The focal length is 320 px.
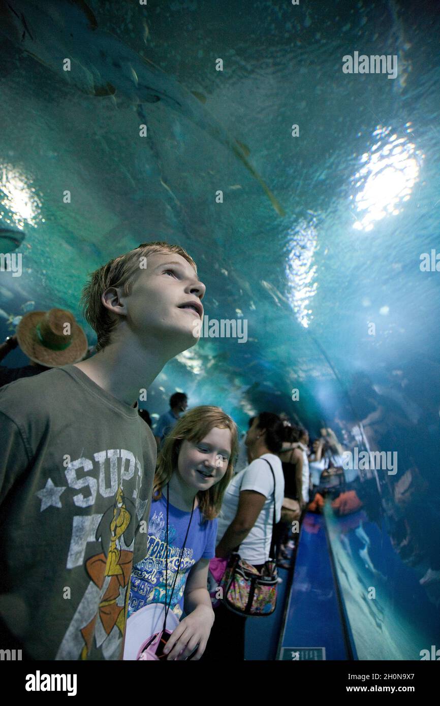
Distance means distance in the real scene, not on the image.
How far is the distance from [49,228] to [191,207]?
3.71 metres

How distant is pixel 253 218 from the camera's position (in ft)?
16.8

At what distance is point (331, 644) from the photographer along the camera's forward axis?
370 centimetres

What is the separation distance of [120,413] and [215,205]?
193 inches

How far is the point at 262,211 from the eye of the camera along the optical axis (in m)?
4.92

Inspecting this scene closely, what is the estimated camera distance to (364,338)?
4.94 metres

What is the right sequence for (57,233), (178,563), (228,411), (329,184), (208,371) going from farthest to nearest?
(228,411) → (208,371) → (57,233) → (329,184) → (178,563)

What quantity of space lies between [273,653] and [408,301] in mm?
4215

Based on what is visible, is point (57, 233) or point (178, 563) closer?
point (178, 563)

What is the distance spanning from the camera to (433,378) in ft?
10.6

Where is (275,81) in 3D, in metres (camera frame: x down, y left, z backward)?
(-2.77, -0.57, -3.29)

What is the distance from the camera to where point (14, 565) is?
0.79 metres

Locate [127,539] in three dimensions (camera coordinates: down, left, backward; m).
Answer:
(0.63, 0.31, -1.09)

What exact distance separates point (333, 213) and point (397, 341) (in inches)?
73.2

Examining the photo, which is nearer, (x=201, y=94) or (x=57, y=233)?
(x=201, y=94)

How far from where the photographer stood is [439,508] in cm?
297

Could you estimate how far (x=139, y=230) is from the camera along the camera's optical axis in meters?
6.43

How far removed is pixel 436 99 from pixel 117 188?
445cm

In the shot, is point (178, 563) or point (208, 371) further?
point (208, 371)

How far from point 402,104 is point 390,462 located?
390cm

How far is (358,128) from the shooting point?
3438 millimetres

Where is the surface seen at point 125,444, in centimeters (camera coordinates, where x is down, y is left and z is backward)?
(30, 31, -107)

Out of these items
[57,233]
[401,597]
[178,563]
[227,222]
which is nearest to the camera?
[178,563]
